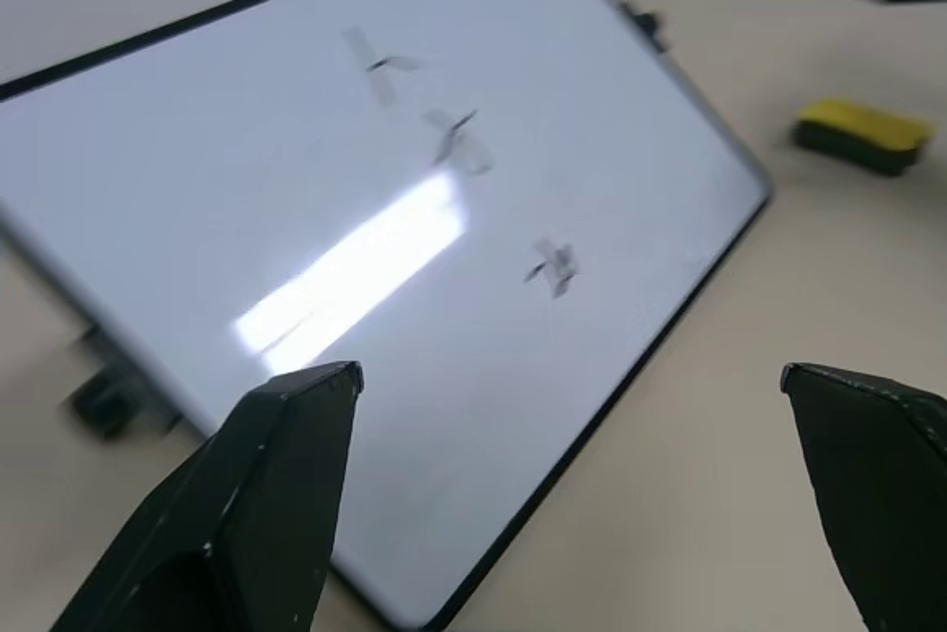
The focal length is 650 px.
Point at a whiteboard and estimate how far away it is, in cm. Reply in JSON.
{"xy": [296, 231], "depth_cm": 20.0}
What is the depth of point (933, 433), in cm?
7.2
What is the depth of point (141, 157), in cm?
18.3
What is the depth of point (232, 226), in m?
0.190
